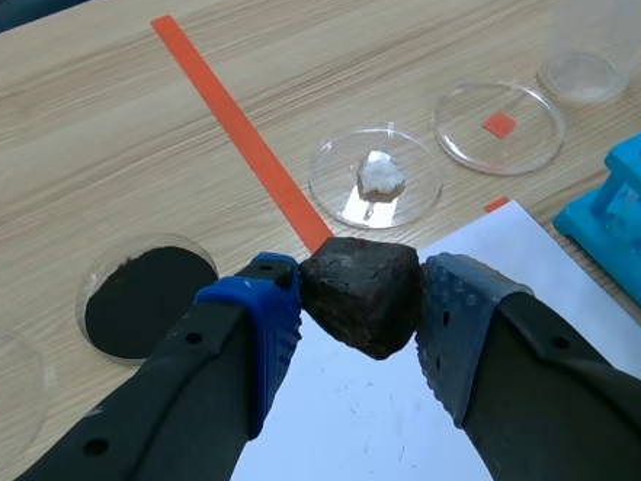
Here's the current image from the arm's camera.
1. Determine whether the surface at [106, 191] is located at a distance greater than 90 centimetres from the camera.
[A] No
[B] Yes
A
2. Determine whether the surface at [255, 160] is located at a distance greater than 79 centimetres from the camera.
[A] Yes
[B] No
B
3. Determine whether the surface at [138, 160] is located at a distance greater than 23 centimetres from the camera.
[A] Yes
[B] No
A
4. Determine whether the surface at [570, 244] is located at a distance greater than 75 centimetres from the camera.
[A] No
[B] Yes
A
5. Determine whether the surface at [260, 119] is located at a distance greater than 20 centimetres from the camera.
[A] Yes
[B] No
A
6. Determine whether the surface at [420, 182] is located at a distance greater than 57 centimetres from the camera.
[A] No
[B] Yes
A
